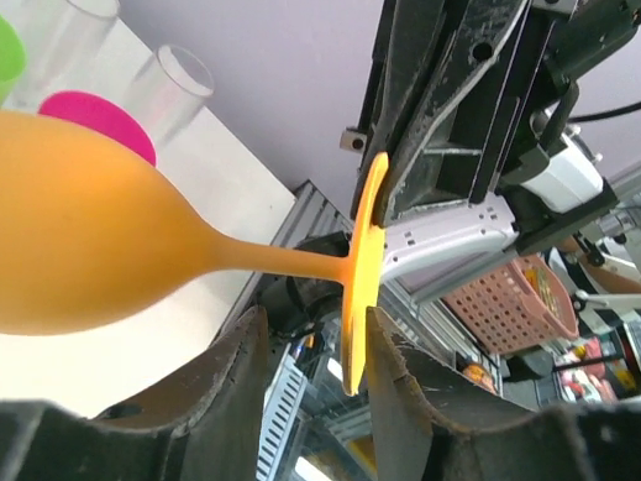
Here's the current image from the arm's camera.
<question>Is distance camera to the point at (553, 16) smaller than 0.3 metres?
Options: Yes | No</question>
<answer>Yes</answer>
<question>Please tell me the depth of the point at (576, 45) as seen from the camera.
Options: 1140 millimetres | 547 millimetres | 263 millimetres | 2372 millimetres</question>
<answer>263 millimetres</answer>
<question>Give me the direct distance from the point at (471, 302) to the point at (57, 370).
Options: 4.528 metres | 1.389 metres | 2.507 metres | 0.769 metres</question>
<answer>0.769 metres</answer>
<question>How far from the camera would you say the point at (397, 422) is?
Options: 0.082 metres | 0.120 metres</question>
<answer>0.082 metres</answer>
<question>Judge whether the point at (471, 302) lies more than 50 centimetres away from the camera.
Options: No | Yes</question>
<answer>Yes</answer>
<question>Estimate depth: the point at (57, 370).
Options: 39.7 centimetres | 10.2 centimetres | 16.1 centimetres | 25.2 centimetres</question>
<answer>39.7 centimetres</answer>
